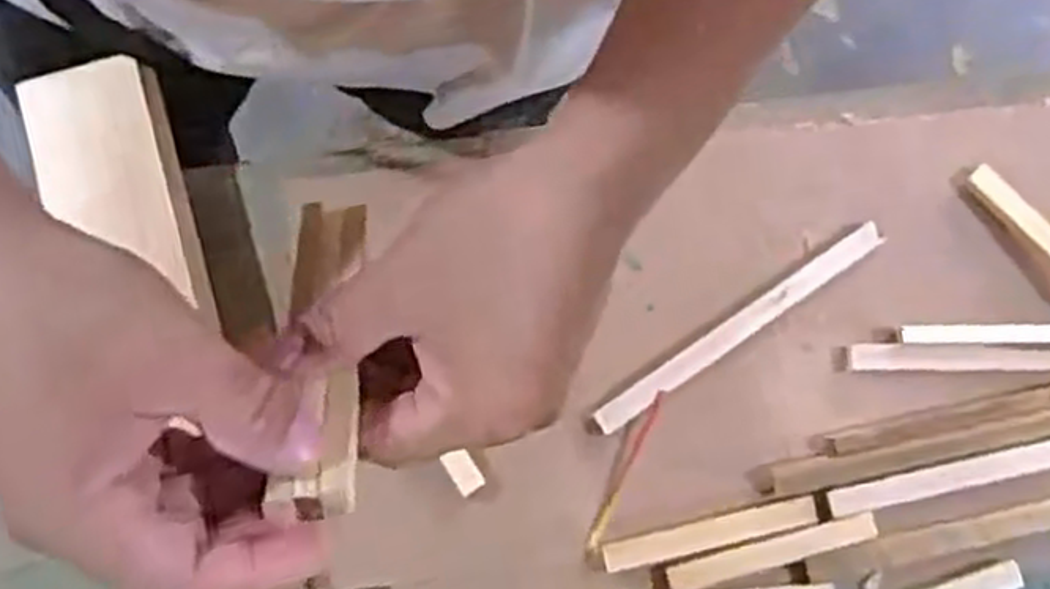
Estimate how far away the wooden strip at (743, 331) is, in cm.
56.5
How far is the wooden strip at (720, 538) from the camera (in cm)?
55.1
